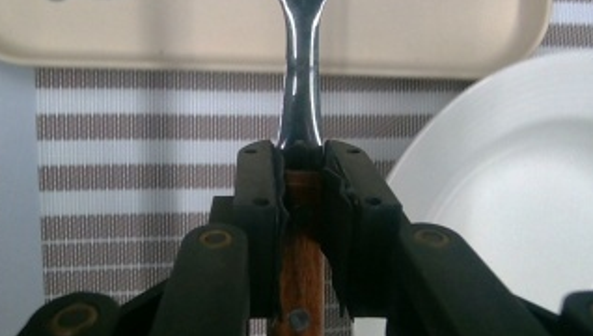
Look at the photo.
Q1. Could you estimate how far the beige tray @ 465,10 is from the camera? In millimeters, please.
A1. Somewhere near 204 millimeters.

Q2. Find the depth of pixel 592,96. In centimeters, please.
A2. 19.2 centimeters.

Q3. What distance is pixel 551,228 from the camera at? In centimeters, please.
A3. Depth: 22.4 centimeters.

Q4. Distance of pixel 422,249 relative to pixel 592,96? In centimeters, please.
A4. Estimated: 17.2 centimeters.

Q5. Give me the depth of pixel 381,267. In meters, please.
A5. Close to 0.077 meters.

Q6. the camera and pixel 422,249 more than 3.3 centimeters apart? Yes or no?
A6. Yes

